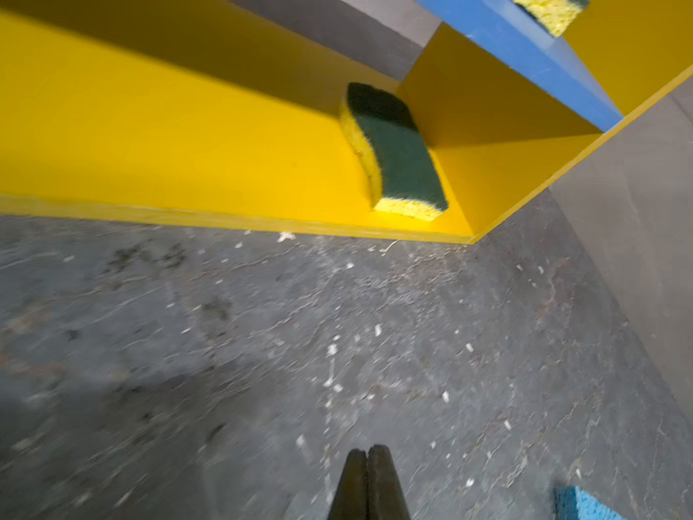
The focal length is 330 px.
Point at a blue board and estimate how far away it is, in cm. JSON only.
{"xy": [494, 23], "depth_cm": 12.9}
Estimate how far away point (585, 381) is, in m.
0.331
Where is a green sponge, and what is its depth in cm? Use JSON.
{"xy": [381, 133], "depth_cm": 26.1}
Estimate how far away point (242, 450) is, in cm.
14.3
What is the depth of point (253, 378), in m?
0.160
